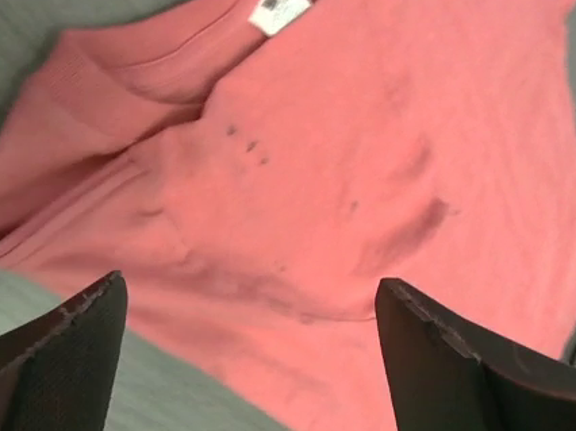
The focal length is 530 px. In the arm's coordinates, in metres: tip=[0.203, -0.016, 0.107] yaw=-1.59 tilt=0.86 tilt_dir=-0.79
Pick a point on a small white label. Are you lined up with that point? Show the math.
Small white label: at (280, 6)
Spot straight below the gripper: (111, 210)
Offset right in the picture: about 0.088 m
Offset up in the picture: about 0.084 m
Picture right, in the arm's axes = (cos(yaw), sin(yaw)) = (cos(-1.59), sin(-1.59)) = (-0.019, -1.000)
Picture up, in the arm's axes = (-sin(yaw), cos(yaw)) = (1.000, -0.019)
Move = offset right * picture right + offset up * picture up = 0.088 * (-0.019, -1.000) + 0.084 * (1.000, -0.019) = (0.082, -0.090) m
New position = tip + move = (0.203, -0.016) + (0.082, -0.090) = (0.285, -0.106) m
Length of the move = sqrt(0.082^2 + (-0.090)^2) = 0.122 m
Lined up (within 0.02 m)? 0.122 >= 0.02, so no
